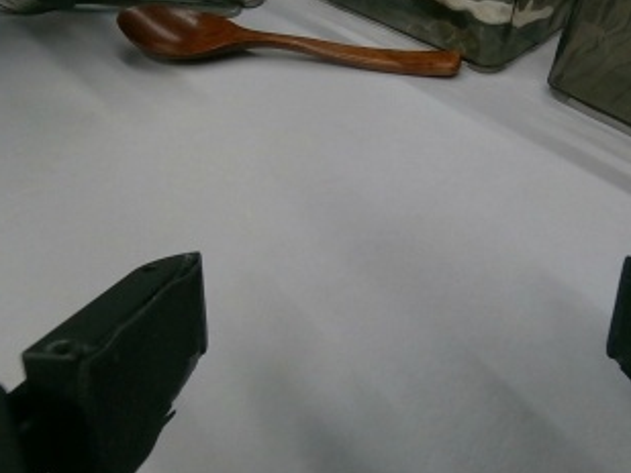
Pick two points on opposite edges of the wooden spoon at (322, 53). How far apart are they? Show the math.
Real span ≈ 17.7 cm
Opposite edges: (118, 26), (456, 71)
Span in pixels = sqrt((456 - 118)^2 + (71 - 26)^2) = 341 px
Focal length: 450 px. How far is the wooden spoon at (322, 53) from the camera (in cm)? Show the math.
Depth = focal length * real span / span in pixels = 450 * 17.7 / 341 = 23.4 cm
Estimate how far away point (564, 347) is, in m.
0.125
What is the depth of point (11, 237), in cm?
16.5
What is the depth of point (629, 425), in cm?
11.1
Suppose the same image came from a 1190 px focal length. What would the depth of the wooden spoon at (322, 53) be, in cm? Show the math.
Depth = focal length * real span / span in pixels = 1190 * 17.7 / 341 = 61.8 cm
